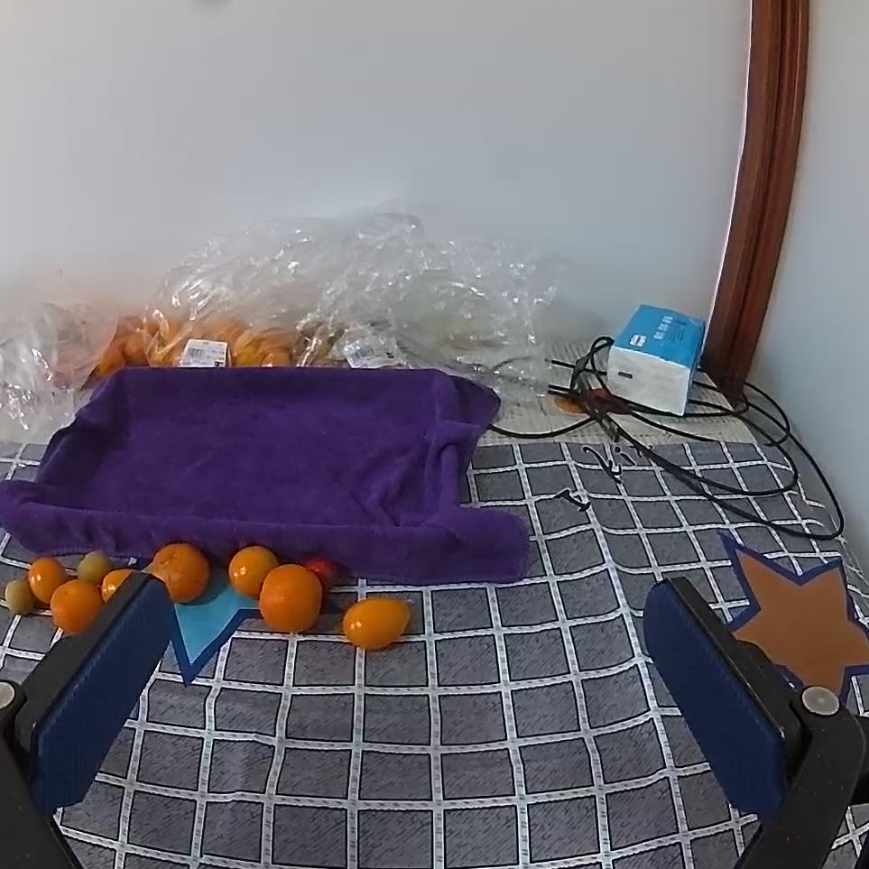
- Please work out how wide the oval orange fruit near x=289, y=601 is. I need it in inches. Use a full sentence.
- The estimated width of the oval orange fruit near x=289, y=601 is 1.5 in.
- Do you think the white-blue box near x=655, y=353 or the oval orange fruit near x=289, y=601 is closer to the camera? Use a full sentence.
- The nearer to the camera, of the white-blue box near x=655, y=353 and the oval orange fruit near x=289, y=601, is the oval orange fruit.
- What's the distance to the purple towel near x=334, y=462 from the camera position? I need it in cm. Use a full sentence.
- The camera is separated from the purple towel near x=334, y=462 by 45.7 cm.
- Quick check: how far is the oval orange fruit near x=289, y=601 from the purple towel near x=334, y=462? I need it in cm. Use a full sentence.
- In the real scene, the oval orange fruit near x=289, y=601 and the purple towel near x=334, y=462 are separated by 16.2 cm, point to point.
